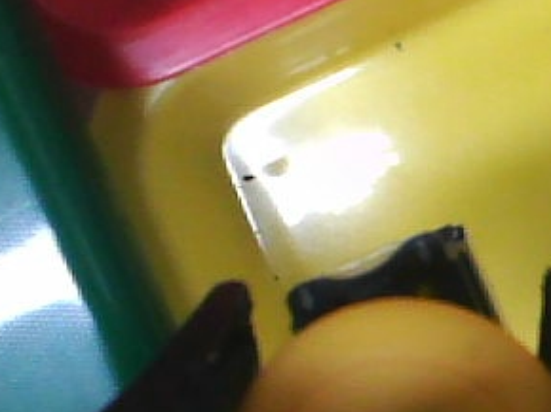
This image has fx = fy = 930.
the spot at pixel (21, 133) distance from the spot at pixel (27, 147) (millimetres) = 3
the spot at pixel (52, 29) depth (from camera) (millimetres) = 212
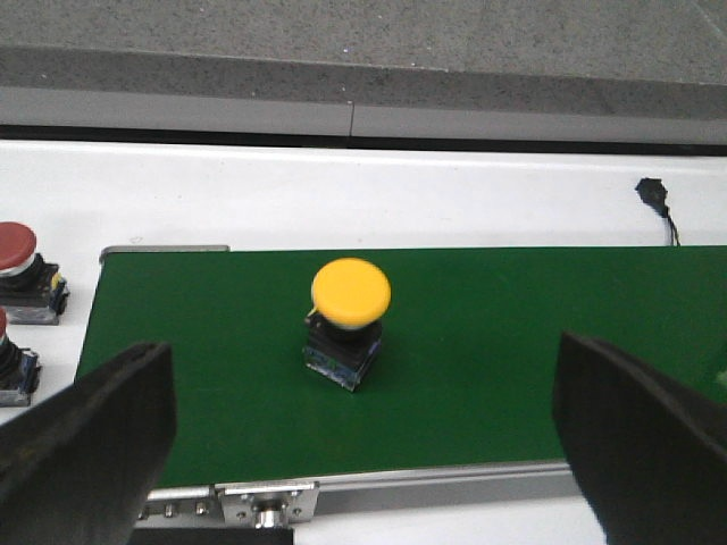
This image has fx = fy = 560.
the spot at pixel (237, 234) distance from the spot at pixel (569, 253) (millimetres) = 258
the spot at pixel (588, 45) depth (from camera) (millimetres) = 532
